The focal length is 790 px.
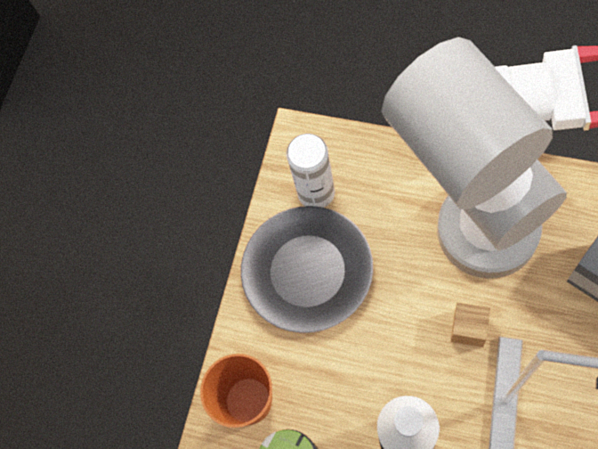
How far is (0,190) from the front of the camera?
2251mm

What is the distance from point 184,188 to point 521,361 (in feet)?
4.463

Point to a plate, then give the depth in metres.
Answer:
(306,269), 1.079 metres

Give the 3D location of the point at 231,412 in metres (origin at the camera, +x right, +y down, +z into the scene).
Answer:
(-0.086, 0.242, 1.020)

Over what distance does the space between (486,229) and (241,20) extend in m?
1.634

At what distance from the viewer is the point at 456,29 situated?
2273 millimetres

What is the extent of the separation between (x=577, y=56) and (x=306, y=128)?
0.386 metres

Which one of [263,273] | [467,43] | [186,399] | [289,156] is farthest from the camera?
[186,399]

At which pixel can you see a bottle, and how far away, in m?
[408,425], 0.818 m

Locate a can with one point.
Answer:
[311,170]

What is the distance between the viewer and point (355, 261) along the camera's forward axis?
3.502 feet

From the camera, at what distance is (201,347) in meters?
2.017

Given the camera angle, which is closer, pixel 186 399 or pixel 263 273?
pixel 263 273

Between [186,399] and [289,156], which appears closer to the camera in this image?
[289,156]

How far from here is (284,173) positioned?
1.140 metres

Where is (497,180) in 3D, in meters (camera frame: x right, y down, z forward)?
(0.176, -0.039, 0.694)

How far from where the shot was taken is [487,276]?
40.82 inches

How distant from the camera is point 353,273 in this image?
1063mm

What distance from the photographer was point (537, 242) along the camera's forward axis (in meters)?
1.025

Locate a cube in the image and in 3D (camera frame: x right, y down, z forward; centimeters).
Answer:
[470,324], at (21.5, 12.6, 98.7)

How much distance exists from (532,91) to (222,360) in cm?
51.3
